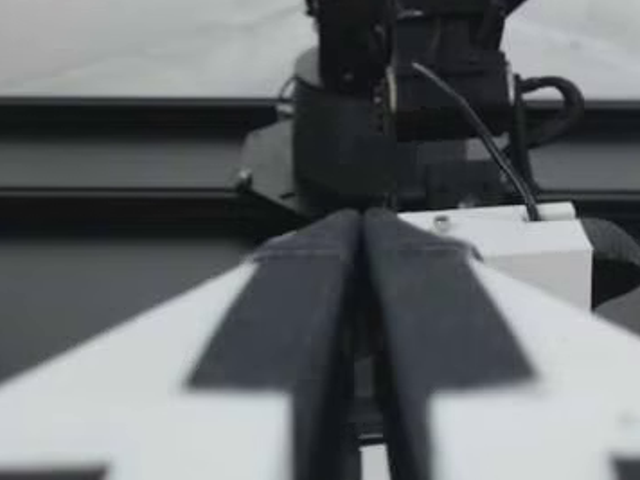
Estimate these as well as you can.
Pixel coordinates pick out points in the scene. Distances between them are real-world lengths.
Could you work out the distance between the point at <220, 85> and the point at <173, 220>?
roughly 8.5 inches
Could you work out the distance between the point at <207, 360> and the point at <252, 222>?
roughly 26.7 inches
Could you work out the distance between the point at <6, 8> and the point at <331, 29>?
roughly 13.1 inches
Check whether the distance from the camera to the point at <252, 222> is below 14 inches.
no
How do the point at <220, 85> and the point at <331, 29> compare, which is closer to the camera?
the point at <331, 29>
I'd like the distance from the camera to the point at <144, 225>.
roughly 29.4 inches
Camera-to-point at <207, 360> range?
roughly 3.0 inches
